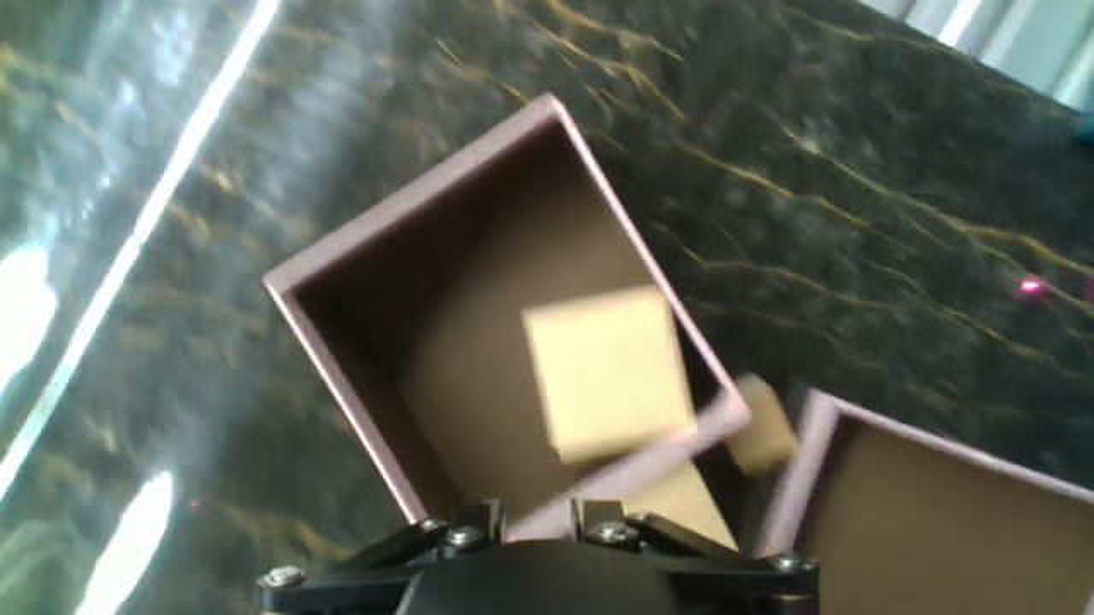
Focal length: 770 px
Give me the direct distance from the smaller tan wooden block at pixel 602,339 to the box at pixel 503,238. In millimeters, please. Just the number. 87
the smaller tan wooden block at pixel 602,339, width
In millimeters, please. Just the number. 62
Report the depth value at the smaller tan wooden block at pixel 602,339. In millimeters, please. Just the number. 328
